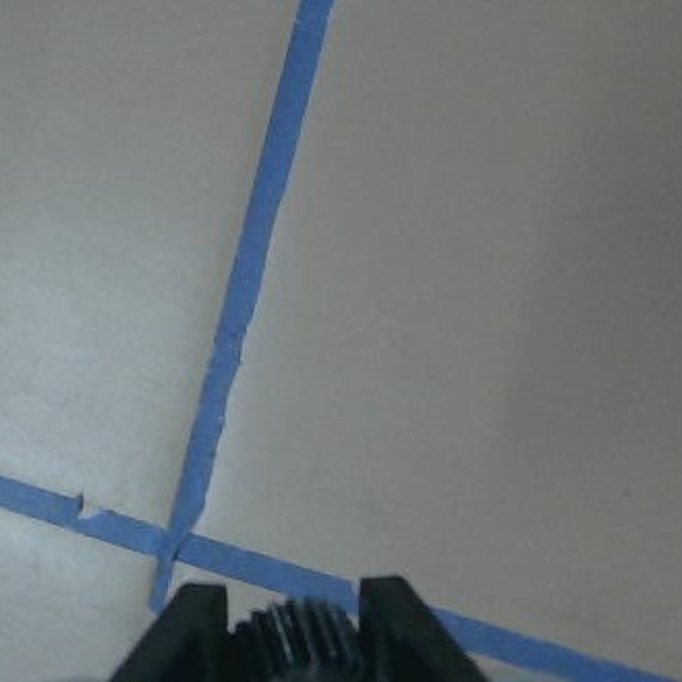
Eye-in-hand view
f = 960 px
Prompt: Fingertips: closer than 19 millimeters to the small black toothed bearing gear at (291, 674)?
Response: No

